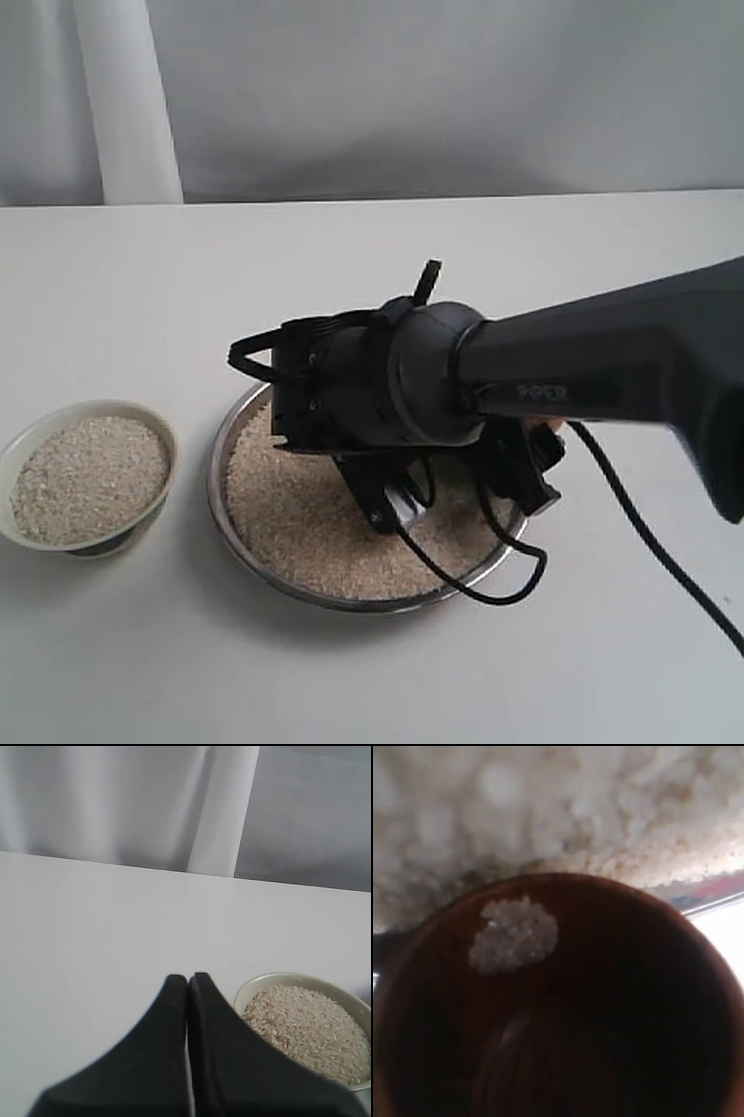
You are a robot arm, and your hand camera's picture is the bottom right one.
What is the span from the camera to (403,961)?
0.258 feet

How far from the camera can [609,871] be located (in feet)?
0.32

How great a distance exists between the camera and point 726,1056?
0.07 metres

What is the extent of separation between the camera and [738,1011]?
0.244ft

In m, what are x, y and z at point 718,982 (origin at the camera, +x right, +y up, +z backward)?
(0.032, -0.010, -0.078)

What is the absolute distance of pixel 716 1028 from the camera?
77 millimetres

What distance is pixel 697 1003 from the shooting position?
83 millimetres

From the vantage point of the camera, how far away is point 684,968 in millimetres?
86

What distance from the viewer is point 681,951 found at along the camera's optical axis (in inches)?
3.37

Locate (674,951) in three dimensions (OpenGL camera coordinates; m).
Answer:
(0.026, -0.004, -0.087)

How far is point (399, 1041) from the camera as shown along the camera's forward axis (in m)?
0.08

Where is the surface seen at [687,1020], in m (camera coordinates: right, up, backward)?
(0.029, -0.020, -0.086)
